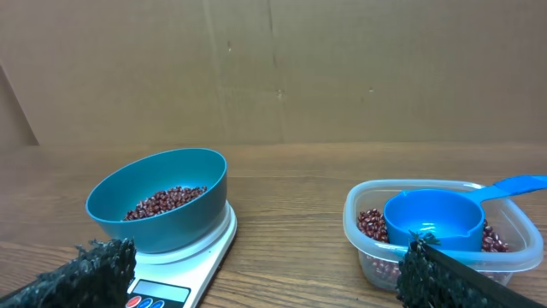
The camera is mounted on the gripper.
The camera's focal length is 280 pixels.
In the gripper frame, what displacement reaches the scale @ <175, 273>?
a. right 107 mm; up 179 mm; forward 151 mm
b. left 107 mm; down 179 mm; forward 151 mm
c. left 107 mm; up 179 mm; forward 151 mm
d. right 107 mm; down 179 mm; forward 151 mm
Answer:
b
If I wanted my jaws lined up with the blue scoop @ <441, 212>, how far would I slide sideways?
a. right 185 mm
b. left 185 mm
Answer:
a
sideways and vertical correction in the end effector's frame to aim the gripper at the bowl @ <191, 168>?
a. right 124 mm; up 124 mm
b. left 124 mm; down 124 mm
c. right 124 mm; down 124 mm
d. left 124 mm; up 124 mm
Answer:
b
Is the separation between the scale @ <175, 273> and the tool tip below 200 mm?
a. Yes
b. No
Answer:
b
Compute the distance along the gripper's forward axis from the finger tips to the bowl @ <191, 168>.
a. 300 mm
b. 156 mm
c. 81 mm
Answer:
a
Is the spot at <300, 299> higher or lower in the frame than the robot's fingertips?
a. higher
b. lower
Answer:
b
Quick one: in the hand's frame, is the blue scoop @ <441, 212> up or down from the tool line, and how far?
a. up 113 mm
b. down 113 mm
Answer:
b
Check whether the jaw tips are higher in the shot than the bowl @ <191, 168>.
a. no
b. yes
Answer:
a
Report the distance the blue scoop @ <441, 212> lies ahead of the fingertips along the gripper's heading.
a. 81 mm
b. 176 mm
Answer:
b
